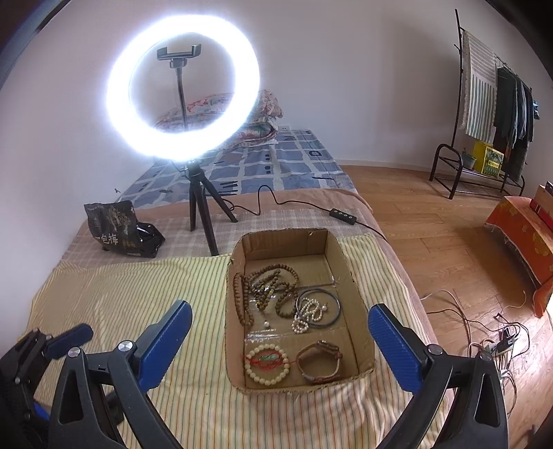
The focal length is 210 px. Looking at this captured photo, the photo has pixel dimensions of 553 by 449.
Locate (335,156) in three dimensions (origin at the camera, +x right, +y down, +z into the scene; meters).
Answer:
(0.472, -0.690, 1.619)

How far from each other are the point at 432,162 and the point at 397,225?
122.2 cm

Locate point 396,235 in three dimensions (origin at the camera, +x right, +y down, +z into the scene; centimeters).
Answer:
(59.6, -2.3, 95.2)

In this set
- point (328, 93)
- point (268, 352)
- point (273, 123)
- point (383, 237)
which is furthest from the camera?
point (328, 93)

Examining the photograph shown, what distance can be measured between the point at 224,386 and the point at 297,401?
0.324ft

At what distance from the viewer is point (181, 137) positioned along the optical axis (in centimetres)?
31.0

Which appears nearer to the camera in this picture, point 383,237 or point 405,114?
point 383,237

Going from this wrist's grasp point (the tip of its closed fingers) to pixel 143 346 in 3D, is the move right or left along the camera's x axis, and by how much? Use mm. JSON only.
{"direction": "left", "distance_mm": 56}

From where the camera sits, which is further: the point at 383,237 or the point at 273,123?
the point at 273,123

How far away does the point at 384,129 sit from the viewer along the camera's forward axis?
1437mm

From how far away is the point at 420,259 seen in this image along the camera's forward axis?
82.2cm

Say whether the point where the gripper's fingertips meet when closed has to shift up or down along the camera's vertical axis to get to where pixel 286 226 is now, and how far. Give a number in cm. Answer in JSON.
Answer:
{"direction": "up", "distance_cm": 6.9}

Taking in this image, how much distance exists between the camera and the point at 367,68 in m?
1.105

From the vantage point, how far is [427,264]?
2.587 ft

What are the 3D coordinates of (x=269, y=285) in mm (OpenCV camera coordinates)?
(-14, 76, 352)

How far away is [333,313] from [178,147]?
0.380 meters

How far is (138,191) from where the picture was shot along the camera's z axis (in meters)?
0.790

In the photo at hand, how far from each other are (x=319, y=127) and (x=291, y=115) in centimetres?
23.5

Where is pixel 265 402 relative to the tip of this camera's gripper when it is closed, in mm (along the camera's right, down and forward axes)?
(-17, 171, 84)

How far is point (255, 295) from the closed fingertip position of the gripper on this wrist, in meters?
0.217

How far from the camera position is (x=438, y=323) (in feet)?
1.862

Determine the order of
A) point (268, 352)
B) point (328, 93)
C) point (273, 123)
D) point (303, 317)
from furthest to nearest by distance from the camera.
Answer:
point (328, 93), point (273, 123), point (303, 317), point (268, 352)

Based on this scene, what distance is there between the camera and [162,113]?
108.4 cm

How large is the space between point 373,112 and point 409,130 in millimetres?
385

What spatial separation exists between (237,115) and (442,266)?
1.007 m

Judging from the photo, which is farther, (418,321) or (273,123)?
(273,123)

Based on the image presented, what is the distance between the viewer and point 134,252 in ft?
1.390
